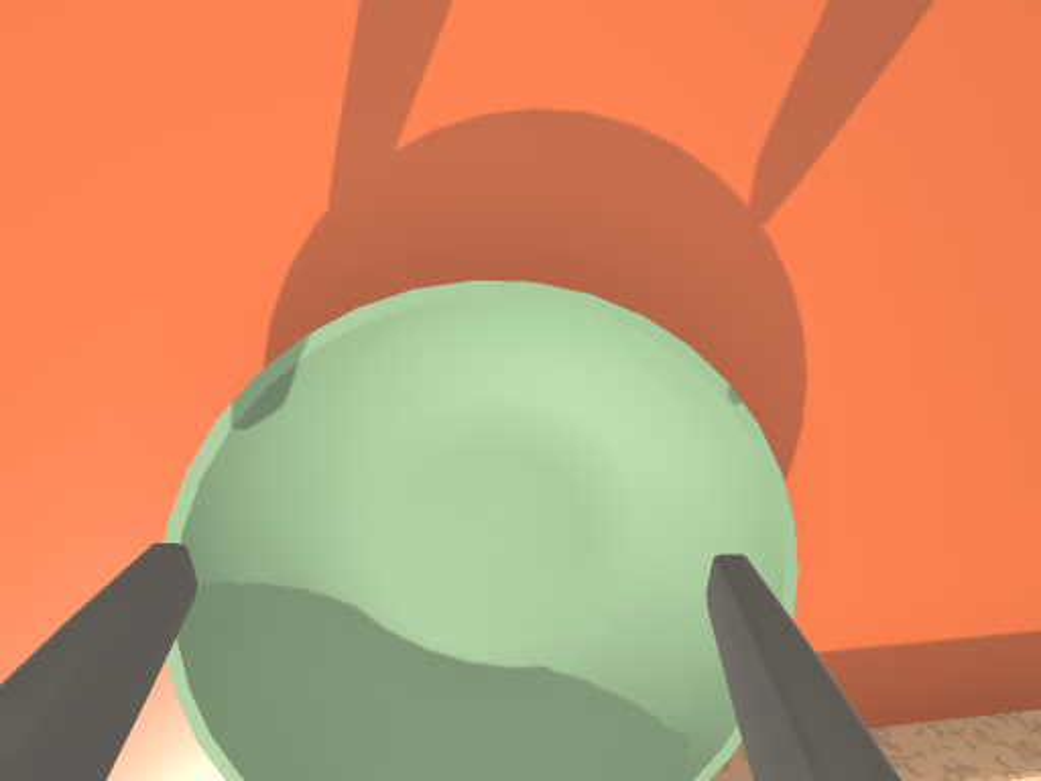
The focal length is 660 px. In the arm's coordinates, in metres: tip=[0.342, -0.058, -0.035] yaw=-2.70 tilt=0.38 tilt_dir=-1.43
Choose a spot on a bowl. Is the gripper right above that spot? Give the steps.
Bowl: at (472, 548)
Going straight down, the gripper lands at: (448, 486)
Error right in the picture ≈ 0.006 m
Error up in the picture ≈ -0.016 m
Picture right, in the arm's axes = (cos(yaw), sin(yaw)) = (cos(-2.70), sin(-2.70)) = (-0.904, -0.427)
Picture up, in the arm's axes = (-sin(yaw), cos(yaw)) = (0.427, -0.904)
Move = error right × picture right + error up × picture up = 0.006 × (-0.904, -0.427) + (-0.016) × (0.427, -0.904) = (-0.012, 0.012) m
Target = tip + move = (0.342, -0.058) + (-0.012, 0.012) = (0.330, -0.046) m
Distance to move = √((-0.012)² + 0.012²) = 0.017 m
Lined up (within 0.02 m)? 0.017 < 0.02, so yes
